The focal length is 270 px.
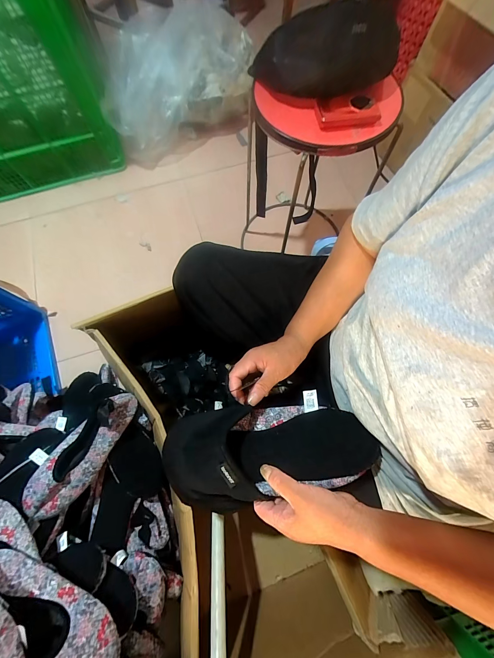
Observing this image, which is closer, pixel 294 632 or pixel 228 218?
pixel 294 632

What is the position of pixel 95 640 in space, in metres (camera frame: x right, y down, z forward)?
(-0.222, 0.455, 0.399)

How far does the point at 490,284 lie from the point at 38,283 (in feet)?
3.988

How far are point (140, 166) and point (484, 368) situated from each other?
49.71 inches

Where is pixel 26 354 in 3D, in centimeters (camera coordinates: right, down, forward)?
(-71.3, 8.2, 88.3)

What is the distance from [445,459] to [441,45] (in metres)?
1.096

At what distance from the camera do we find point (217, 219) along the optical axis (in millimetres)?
1295

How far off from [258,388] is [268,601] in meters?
0.577

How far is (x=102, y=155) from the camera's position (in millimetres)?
1102

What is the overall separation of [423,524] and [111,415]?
1.792 feet

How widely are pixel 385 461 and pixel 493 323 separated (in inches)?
9.50

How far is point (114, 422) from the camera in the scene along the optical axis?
0.568 meters

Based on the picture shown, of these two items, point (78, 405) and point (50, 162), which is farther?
point (50, 162)

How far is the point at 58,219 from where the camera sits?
106.3 centimetres

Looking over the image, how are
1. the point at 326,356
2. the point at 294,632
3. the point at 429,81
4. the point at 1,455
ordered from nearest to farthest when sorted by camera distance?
the point at 326,356
the point at 294,632
the point at 1,455
the point at 429,81

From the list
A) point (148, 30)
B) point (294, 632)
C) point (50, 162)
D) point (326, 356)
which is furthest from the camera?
point (50, 162)

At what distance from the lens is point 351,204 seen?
1.042 metres

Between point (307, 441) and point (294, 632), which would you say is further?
point (294, 632)

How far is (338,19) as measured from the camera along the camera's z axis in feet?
1.607

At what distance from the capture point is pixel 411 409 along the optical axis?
0.277 metres

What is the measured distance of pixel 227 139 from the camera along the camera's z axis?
1.115 m

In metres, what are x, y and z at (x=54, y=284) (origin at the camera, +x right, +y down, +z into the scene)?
(-0.708, -0.162, 1.002)

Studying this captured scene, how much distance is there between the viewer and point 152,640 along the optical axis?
512 mm
